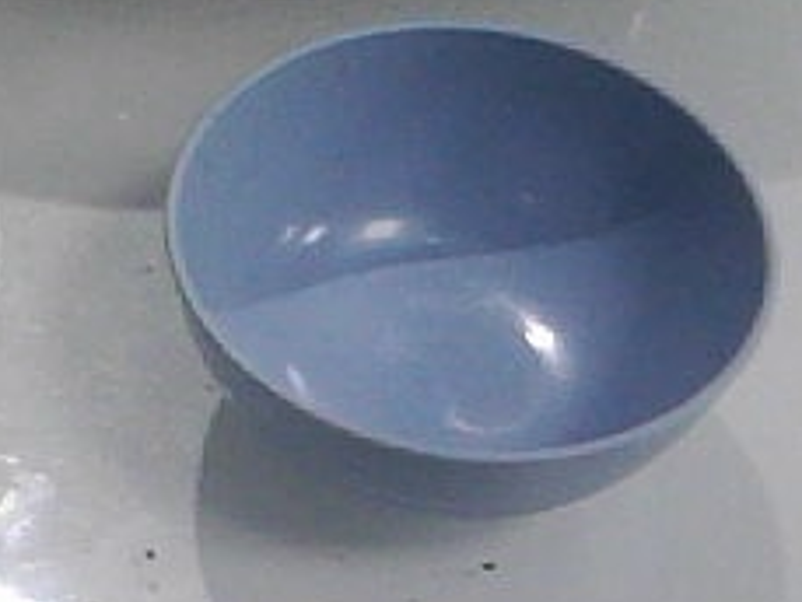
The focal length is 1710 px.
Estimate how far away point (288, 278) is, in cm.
43.8
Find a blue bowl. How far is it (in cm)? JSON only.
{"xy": [471, 260], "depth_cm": 44.5}
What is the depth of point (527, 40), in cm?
42.0
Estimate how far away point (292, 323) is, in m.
0.436
